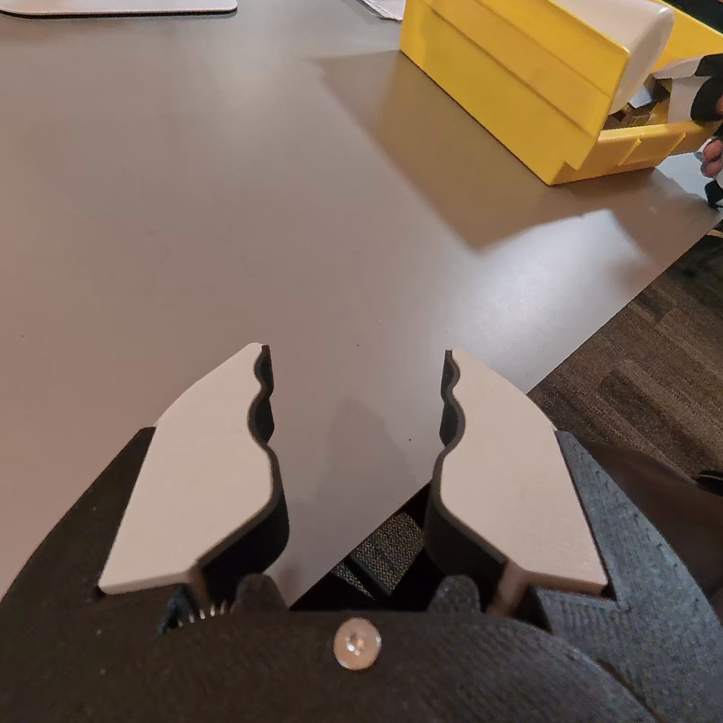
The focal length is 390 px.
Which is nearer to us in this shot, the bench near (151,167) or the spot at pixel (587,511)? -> spot at pixel (587,511)
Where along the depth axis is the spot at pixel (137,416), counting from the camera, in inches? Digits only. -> 6.6
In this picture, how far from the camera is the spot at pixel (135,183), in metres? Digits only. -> 0.250
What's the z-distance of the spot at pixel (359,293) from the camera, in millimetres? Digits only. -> 237
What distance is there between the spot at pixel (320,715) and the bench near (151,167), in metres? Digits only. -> 0.306
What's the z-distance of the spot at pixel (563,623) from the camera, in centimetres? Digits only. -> 5.4
